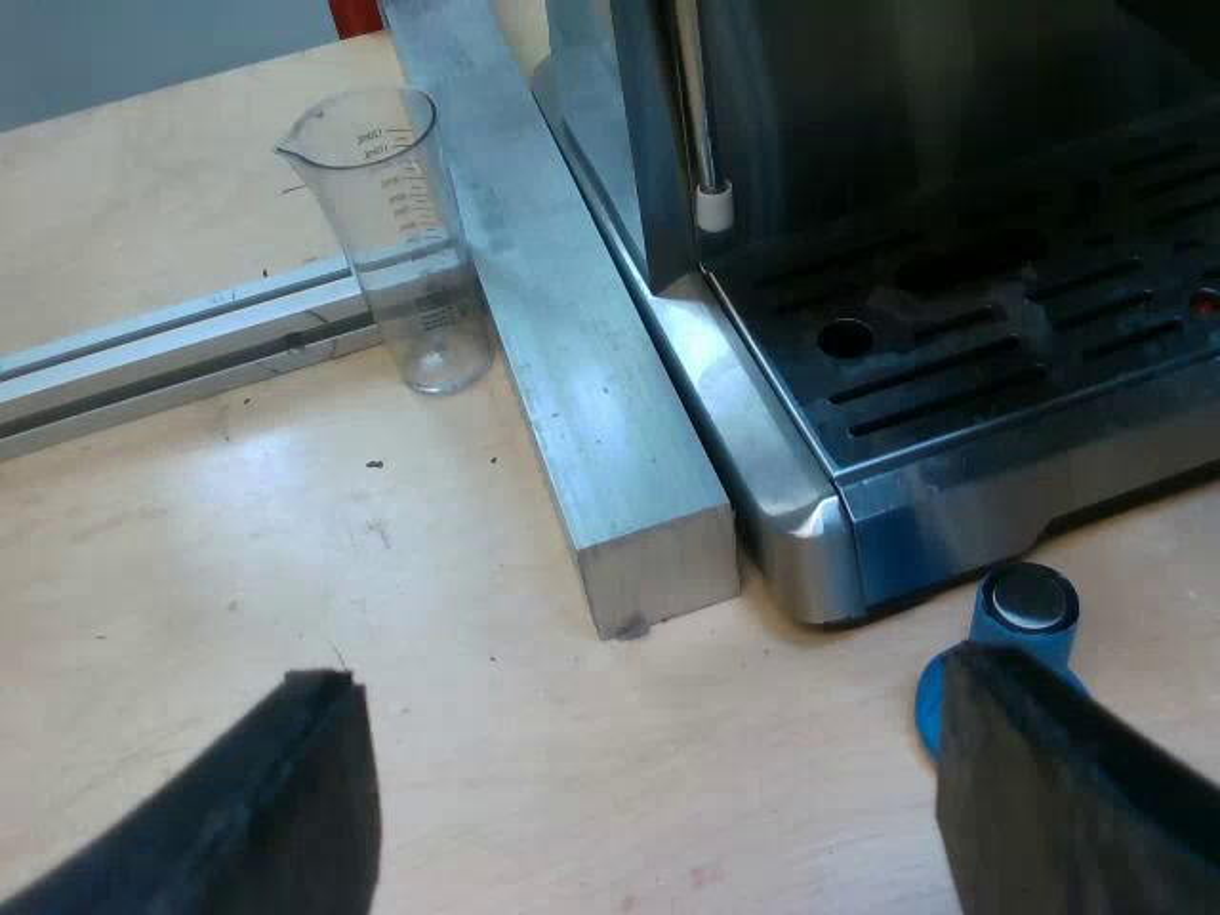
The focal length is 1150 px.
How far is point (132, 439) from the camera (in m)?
0.49
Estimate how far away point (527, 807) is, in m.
0.36
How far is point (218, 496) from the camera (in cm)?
46.2
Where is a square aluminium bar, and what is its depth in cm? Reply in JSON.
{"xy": [572, 382], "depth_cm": 40.2}
